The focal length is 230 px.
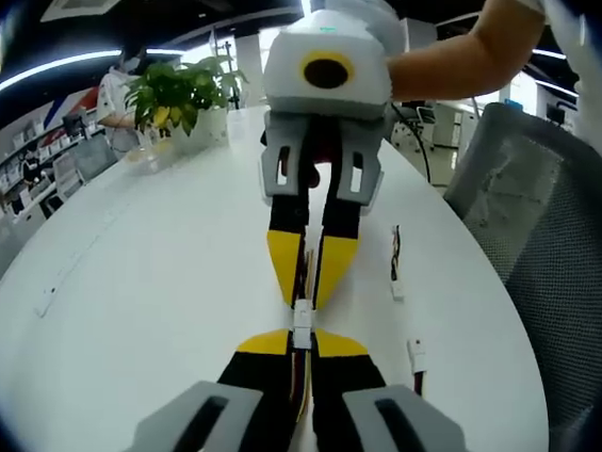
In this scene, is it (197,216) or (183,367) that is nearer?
(183,367)

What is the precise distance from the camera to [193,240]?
0.823 feet

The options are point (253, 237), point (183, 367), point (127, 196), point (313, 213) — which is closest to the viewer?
point (183, 367)

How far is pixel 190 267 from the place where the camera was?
214 mm

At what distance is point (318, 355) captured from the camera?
8.0cm

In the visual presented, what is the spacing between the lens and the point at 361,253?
0.212m

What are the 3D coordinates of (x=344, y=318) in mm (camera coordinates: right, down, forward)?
(33, 69, 157)

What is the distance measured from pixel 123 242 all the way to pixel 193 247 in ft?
0.480

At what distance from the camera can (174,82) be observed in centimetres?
45.6

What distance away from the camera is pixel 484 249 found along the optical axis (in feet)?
0.682

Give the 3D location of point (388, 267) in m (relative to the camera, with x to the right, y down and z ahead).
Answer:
(0.080, 0.038, 0.193)

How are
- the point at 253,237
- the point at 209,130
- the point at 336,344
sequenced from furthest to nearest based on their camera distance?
the point at 209,130, the point at 253,237, the point at 336,344

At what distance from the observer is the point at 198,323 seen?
159 mm

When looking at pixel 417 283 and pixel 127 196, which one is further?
pixel 127 196

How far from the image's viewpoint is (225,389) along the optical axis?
0.169 feet

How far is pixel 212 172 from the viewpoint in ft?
1.422

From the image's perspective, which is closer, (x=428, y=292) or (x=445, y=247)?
(x=428, y=292)

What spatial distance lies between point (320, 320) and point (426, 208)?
0.209 metres

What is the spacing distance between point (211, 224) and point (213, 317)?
14.3cm

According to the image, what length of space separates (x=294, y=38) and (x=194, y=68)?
1.939 feet

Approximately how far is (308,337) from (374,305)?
72mm

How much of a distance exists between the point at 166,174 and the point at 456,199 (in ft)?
1.989

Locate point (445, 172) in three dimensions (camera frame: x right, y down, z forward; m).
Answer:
(1.742, -0.648, 2.251)
